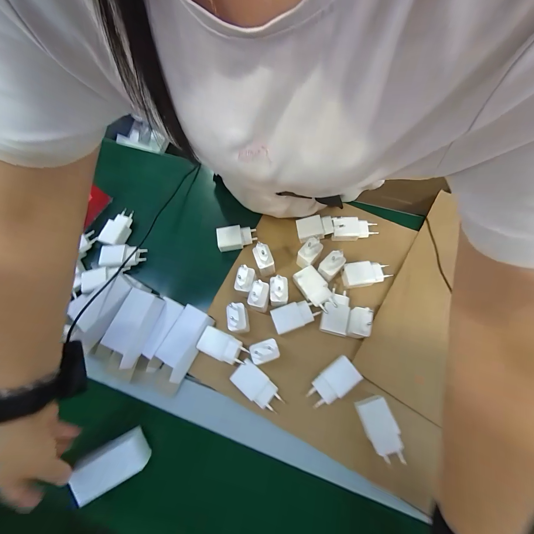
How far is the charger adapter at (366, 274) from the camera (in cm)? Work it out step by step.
Opposite edges: (343, 282), (392, 275)
True size ≈ 8.4 cm
Apparent size = √((392 - 343)² + (282 - 275)²) = 49 px
Focal length ≈ 240 px
Depth = focal length · true size / apparent size = 240 · 8.4 / 49 = 41.1 cm
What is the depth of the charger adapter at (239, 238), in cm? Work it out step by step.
Opposite edges: (217, 244), (257, 238)
True size ≈ 7.5 cm
Apparent size = √((257 - 217)² + (244 - 238)²) = 40 px
Depth = focal length · true size / apparent size = 240 · 7.5 / 40 = 45.0 cm
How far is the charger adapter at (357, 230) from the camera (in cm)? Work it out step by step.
Opposite edges: (332, 232), (378, 232)
True size ≈ 8.2 cm
Apparent size = 378 - 332 = 46 px
Depth = focal length · true size / apparent size = 240 · 8.2 / 46 = 42.8 cm
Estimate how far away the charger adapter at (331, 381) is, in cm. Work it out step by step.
Opposite edges: (313, 407), (357, 370)
True size ≈ 8.2 cm
Apparent size = √((357 - 313)² + (407 - 370)²) = 57 px
Depth = focal length · true size / apparent size = 240 · 8.2 / 57 = 34.5 cm
